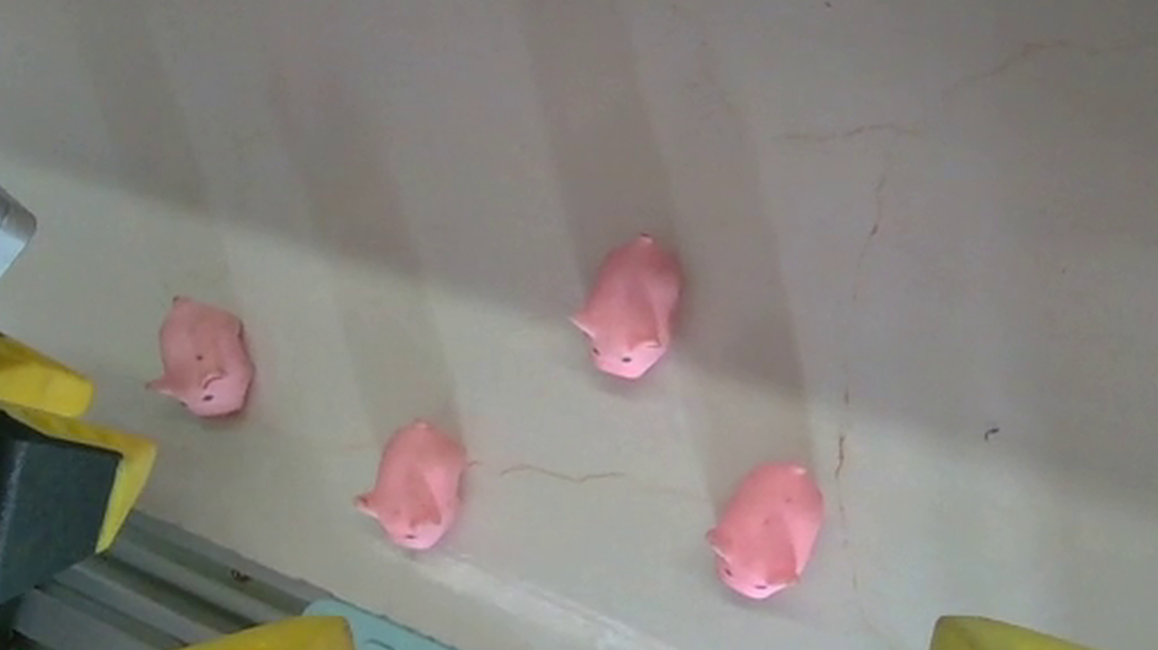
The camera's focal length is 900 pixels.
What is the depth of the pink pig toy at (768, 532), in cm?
29.6
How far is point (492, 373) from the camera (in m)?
0.338
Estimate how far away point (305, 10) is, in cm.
36.4
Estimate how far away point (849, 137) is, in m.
0.303
